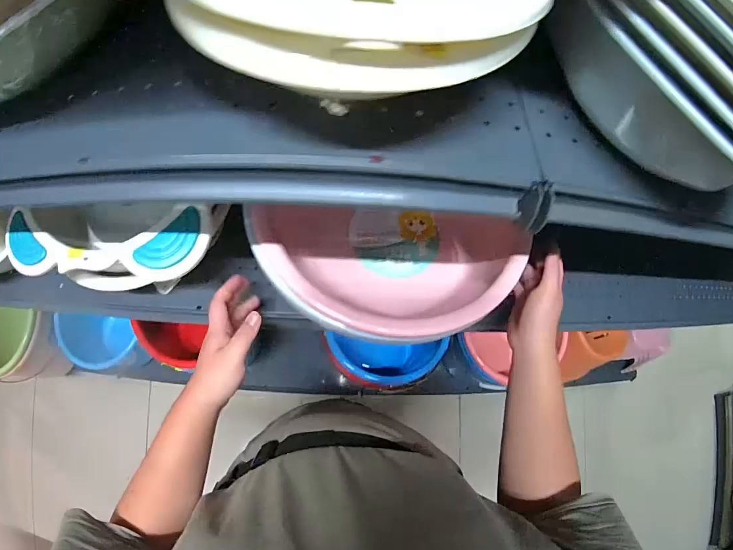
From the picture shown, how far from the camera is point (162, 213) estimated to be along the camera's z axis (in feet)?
1.261

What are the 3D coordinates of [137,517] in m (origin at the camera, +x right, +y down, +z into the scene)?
(-0.237, 0.258, 0.322)

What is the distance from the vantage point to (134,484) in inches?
13.81

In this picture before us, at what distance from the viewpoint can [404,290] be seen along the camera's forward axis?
1.947 feet

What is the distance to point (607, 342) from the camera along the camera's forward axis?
119.4 centimetres

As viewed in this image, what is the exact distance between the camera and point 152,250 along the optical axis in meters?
0.374

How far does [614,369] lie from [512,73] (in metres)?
1.630

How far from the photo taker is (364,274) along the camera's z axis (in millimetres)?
594

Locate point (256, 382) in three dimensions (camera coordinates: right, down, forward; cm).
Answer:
(-37.2, 36.6, 132.1)

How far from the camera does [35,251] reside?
0.353 metres

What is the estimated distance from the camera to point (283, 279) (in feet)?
1.473

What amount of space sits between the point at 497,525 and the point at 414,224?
45.8cm

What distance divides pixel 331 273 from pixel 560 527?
1.456 ft

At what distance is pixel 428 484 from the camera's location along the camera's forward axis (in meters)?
0.312

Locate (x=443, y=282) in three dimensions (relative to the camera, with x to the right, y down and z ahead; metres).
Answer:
(0.114, 0.010, 0.600)
